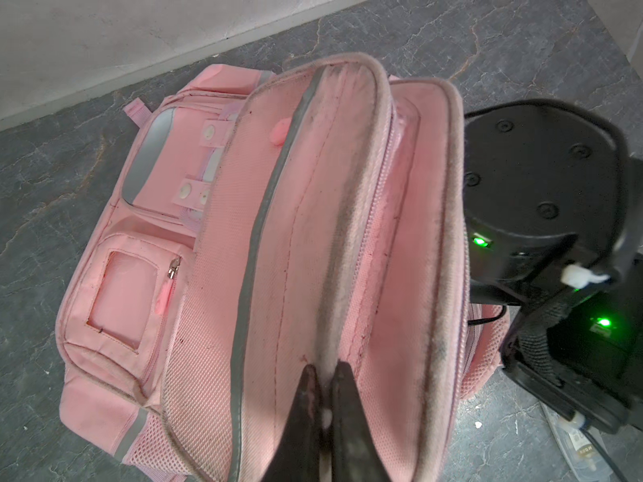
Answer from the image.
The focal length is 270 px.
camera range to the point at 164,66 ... 14.8 inches
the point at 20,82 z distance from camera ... 13.3 inches
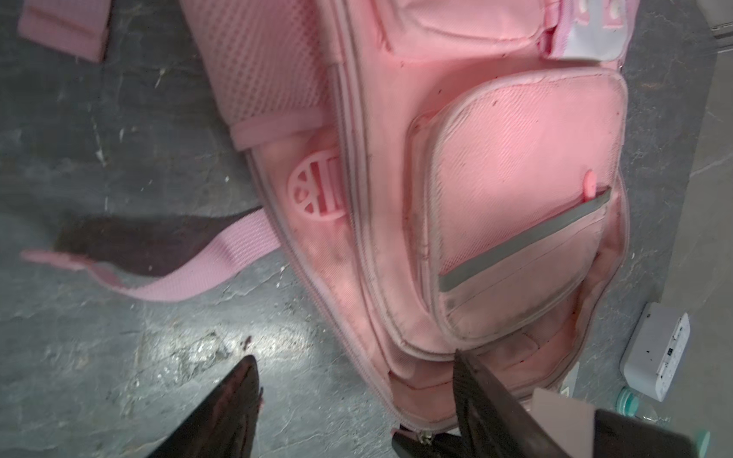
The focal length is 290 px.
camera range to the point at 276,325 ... 7.2 inches
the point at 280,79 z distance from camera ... 4.5 inches
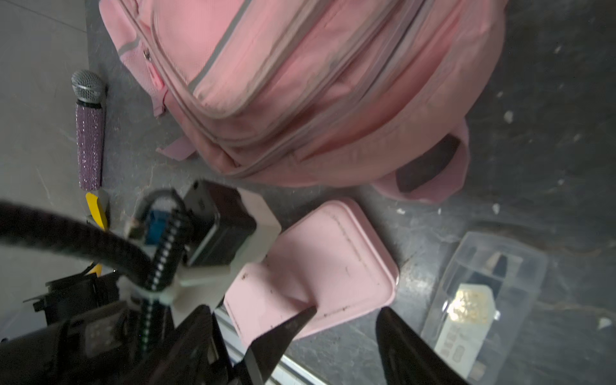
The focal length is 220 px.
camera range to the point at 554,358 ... 5.6 inches
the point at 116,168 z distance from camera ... 18.3 inches
